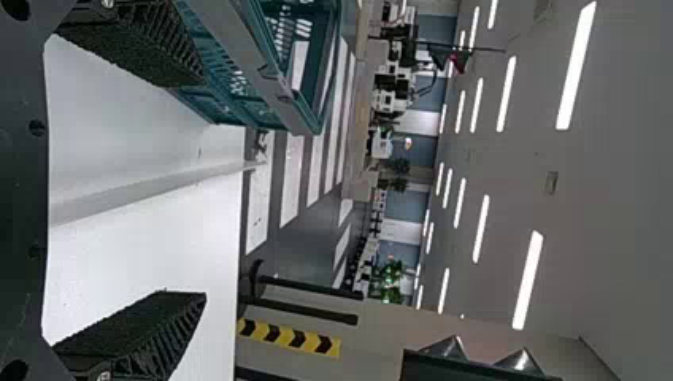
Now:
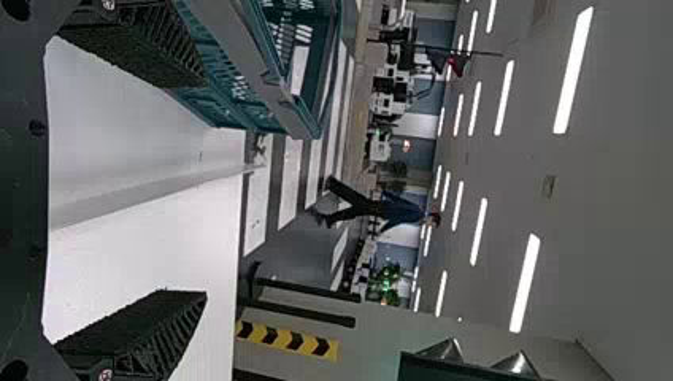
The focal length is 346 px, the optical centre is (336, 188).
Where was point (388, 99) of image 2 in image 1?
[389, 96]
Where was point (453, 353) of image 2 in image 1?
[456, 350]
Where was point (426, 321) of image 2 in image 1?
[428, 318]
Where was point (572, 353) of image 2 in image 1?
[577, 351]
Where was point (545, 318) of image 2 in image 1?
[548, 315]
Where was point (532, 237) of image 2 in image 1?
[535, 234]
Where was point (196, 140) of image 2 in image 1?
[195, 138]
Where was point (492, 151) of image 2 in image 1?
[495, 148]
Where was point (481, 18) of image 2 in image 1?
[483, 13]
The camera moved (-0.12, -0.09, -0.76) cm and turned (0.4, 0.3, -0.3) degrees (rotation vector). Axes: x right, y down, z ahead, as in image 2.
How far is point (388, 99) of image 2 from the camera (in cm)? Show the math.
Match in image 1: (389, 96)
Lens distortion: small
With the camera's turn undone = (389, 96) rotated by (-0.4, -0.3, 0.3) degrees = (388, 99)
Shift in x = 388 - 388 = 0 px, too small to triangulate
Estimated depth ≈ 887.0 cm
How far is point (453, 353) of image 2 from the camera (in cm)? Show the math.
Match in image 1: (456, 350)
Lens distortion: small
With the camera's turn undone = (456, 350) rotated by (-0.4, -0.3, 0.3) degrees = (454, 353)
Shift in x = 454 - 453 = 1 px, too small to triangulate
Estimated depth ≈ 176.4 cm
